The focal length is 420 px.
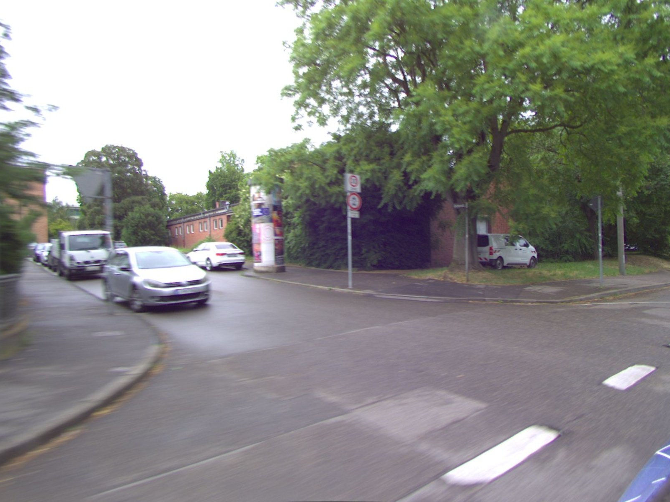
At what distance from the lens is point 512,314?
9.01 meters

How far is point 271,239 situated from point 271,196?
6.08 ft

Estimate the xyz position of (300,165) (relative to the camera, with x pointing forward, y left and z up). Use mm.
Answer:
(16583, 1391, 3314)

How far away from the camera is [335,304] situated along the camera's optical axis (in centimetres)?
1025

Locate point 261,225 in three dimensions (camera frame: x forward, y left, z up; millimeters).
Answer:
(18534, 3294, 1111)

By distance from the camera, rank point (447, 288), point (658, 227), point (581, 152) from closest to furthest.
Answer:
point (447, 288) → point (581, 152) → point (658, 227)

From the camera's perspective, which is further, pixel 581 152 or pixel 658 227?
pixel 658 227

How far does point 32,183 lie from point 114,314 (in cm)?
362

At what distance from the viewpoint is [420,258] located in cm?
2210

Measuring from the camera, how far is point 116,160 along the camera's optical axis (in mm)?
65888

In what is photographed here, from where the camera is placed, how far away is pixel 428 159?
49.1 feet

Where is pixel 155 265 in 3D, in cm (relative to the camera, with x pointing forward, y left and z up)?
(1040, 449, -36)

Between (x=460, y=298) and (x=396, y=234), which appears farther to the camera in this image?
(x=396, y=234)

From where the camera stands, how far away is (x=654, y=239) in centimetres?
3690

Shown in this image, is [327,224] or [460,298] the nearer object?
[460,298]

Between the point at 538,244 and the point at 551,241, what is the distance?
32.9 inches

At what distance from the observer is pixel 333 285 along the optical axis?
13804 millimetres

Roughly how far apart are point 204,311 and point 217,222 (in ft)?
122

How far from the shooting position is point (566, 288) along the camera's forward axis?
13.3m

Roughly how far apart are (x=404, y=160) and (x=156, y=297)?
10.5 meters

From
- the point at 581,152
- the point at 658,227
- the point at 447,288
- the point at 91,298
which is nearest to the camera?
the point at 91,298

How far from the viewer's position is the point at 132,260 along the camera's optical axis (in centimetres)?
1195

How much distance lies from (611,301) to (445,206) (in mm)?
13371
